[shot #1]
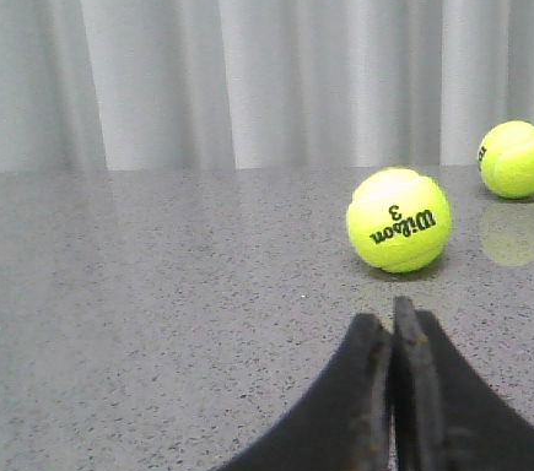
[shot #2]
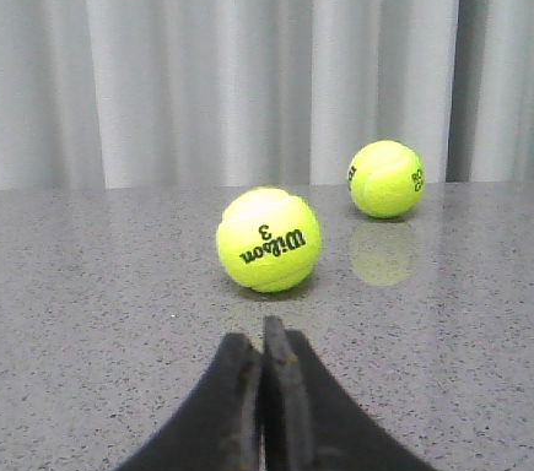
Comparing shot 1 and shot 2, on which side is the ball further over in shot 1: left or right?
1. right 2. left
1. right
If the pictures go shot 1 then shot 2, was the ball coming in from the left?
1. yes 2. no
2. no
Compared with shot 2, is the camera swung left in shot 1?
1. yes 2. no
1. yes
